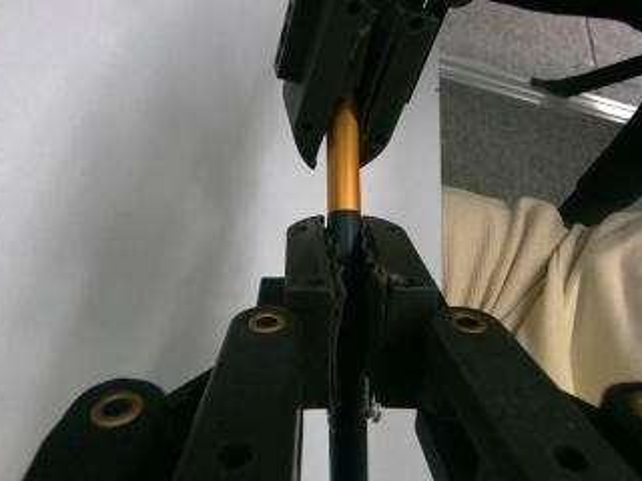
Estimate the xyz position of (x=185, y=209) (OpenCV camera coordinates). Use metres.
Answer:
(-0.067, -0.015, 0.214)

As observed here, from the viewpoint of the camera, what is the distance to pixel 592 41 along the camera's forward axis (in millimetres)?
1418

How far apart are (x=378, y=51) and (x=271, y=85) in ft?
0.609

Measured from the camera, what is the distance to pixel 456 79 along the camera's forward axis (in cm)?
125.1

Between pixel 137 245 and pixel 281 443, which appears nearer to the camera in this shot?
pixel 281 443

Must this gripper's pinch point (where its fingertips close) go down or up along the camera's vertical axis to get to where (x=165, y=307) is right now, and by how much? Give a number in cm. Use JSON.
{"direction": "down", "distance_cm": 2.2}

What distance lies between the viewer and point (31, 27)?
247mm

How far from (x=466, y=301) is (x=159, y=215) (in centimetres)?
19.9

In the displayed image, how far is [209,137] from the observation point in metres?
0.236

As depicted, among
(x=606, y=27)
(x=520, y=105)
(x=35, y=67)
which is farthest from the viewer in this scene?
(x=606, y=27)

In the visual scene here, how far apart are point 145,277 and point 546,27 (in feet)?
5.336

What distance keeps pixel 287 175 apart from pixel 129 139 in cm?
8.6

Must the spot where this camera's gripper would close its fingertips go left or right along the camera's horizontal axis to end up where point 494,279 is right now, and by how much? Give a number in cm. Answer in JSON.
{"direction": "right", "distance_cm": 11.1}

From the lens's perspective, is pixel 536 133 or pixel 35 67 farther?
pixel 536 133

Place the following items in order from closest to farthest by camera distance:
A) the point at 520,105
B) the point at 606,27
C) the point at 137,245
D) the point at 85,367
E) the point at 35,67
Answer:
the point at 85,367 < the point at 137,245 < the point at 35,67 < the point at 520,105 < the point at 606,27

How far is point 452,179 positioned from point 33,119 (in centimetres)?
99.2

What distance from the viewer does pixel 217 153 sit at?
232 millimetres

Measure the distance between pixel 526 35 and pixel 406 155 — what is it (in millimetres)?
1406

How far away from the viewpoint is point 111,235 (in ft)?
0.657

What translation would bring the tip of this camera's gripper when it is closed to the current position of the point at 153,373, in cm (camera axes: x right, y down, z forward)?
(-7.4, 4.8, 6.4)

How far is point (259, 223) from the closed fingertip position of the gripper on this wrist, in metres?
0.111

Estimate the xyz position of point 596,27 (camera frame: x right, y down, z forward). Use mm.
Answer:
(900, -699, 1457)

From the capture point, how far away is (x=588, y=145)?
122.0 cm

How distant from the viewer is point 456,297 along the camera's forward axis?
0.291m

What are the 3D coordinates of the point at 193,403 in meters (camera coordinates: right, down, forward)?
(-0.020, 0.026, 0.067)

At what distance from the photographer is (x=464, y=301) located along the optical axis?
0.952ft

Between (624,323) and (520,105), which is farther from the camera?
(520,105)
